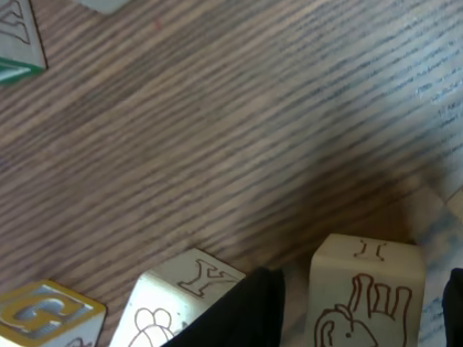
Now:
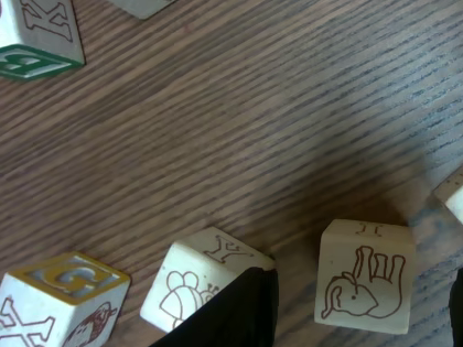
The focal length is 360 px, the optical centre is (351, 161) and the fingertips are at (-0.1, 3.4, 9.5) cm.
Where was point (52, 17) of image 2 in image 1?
[3, 15]
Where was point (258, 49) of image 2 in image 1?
[239, 43]
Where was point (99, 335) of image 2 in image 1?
out of view
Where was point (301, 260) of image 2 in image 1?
[298, 283]
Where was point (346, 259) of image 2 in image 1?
[341, 289]
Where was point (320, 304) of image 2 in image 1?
[308, 341]
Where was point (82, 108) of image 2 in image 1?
[46, 118]
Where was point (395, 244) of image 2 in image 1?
[400, 271]
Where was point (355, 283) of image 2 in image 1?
[351, 318]
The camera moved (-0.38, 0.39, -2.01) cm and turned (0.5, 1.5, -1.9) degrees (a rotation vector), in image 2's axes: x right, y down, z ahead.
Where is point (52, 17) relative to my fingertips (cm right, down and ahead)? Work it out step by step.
Same point in image 1: (3, 15)
Lens distortion: small
Without the rotation = (3, 15) rotated by (-0.5, -1.5, 1.9) degrees = (-9, 3)
Parallax in x = -9 - 52 = -61 px
Pixels from centre = -9 - 351 = -360 px
Depth = (focal length * move right - pixels from centre * move ahead) / parallax = (360 * (-0.38) - (-360) * (-2.01)) / (-61) = (-136.8 - 723.6) / (-61) = -860.4 / (-61) = 14.1 cm
Right of the camera: about -11.9 cm
Down from the camera: about -5.8 cm
From the fingertips = (right, down, depth) - fingertips = (-11.9, -5.8, 14.1) - (-0.1, 3.4, 9.5) = (-11.8, -9.2, 4.6) cm
If I closed now, would that point be between the fingertips? no
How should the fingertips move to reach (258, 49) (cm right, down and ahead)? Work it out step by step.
Same point in image 1: (239, 43)
Lens distortion: small
Without the rotation = (239, 43) rotated by (-0.5, -1.5, 1.9) degrees = (233, 42)
Parallax in x = 233 - 258 = -25 px
Pixels from centre = 233 - 351 = -118 px
Depth = (focal length * move right - pixels from centre * move ahead) / parallax = (360 * (-0.38) - (-118) * (-2.01)) / (-25) = (-136.8 - 237.18) / (-25) = -373.98 / (-25) = 15.0 cm
Right of the camera = (x - centre x) * depth / focal length = (258 - 351) * 15.0 / 360 = -3.9 cm
Down from the camera = (y - centre y) * depth / focal length = (49 - 161) * 15.0 / 360 = -4.7 cm
From the fingertips = (right, down, depth) - fingertips = (-3.9, -4.7, 15.0) - (-0.1, 3.4, 9.5) = (-3.8, -8.1, 5.5) cm
If I closed now, would that point be between the fingertips? no
